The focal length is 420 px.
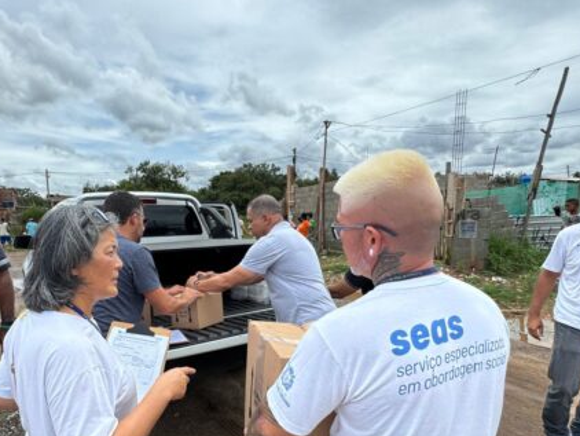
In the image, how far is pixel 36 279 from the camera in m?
1.09

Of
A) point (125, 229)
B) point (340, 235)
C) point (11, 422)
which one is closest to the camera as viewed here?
point (340, 235)

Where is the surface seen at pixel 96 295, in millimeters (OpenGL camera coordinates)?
(-598, -239, -1198)

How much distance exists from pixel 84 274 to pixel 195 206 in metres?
4.38

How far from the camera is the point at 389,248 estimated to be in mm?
1050

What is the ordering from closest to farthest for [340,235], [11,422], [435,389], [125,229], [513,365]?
1. [435,389]
2. [340,235]
3. [125,229]
4. [11,422]
5. [513,365]

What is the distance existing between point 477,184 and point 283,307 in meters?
27.7

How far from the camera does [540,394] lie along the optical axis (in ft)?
13.7

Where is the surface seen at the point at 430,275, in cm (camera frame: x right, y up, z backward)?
(34, -15, -106)

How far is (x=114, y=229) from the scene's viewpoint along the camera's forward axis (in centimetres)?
129

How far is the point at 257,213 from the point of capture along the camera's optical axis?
312cm

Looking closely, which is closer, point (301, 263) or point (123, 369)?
point (123, 369)

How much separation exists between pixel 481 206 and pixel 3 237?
65.2 feet

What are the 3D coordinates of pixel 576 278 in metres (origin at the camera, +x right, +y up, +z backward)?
(1.87, -0.43, -3.01)

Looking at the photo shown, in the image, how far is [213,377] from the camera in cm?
401

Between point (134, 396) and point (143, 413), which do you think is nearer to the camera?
point (143, 413)

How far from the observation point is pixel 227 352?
9.97 ft

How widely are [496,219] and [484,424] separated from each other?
11.3m

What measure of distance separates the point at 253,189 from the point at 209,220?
41.1 meters

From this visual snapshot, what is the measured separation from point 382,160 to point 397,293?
0.33m

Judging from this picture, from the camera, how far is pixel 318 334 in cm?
96

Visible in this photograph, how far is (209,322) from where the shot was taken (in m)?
3.31

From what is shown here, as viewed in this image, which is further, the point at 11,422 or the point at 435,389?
the point at 11,422
